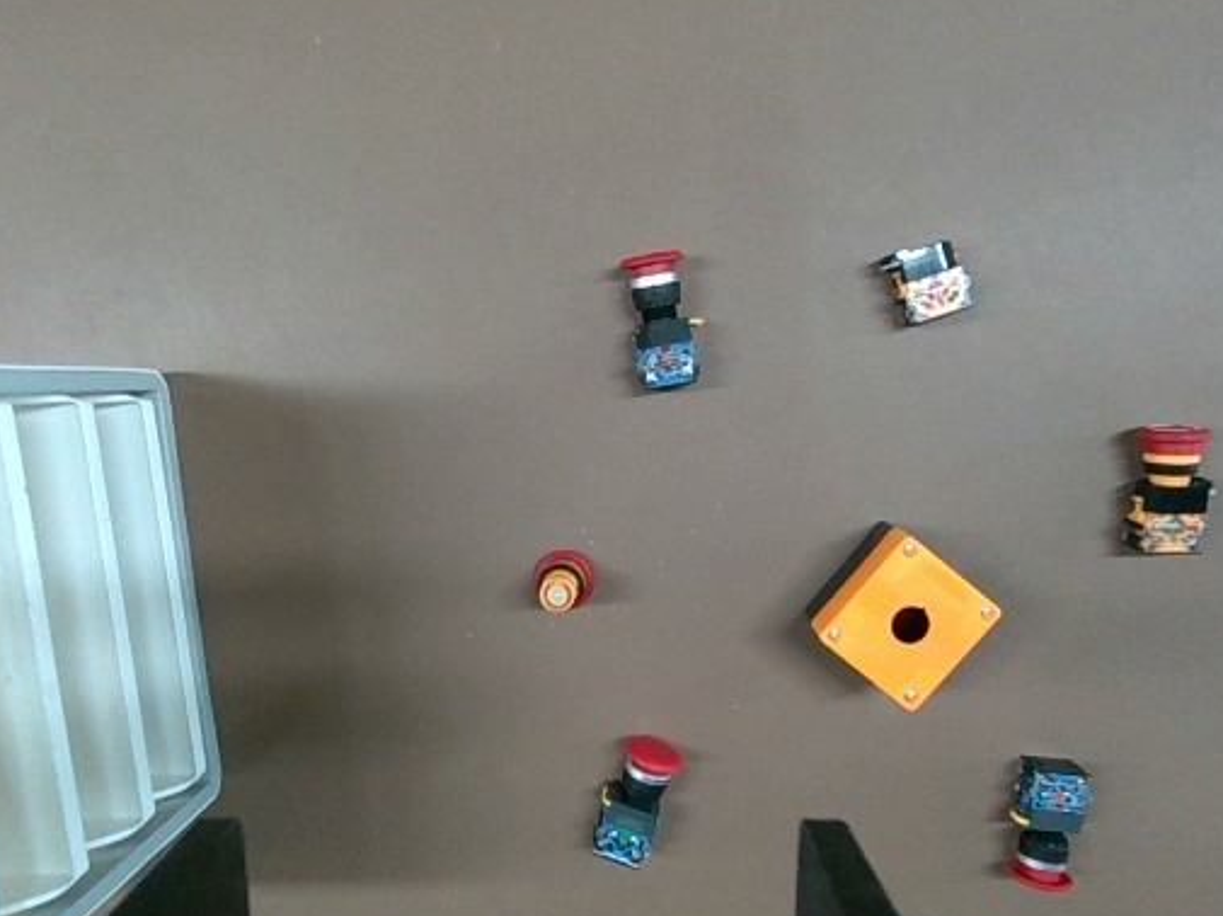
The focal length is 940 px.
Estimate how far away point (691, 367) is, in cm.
54.8
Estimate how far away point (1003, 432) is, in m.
0.569
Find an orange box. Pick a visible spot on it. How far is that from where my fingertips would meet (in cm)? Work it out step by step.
Where the fingertips would meet: pixel (541, 887), depth ≈ 16.4 cm
Orange box: pixel (897, 616), depth ≈ 53.5 cm
Ahead = object depth - fingertip depth = 53.5 - 16.4 = 37.1 cm
Right of the fingertips ≈ 18.0 cm
Down from the fingertips ≈ -1.4 cm
Distance = sqrt(ahead^2 + right^2 + down^2) = sqrt(37.1^2 + 18.0^2 + (-1.4)^2) = 41.3 cm
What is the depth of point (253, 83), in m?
0.561
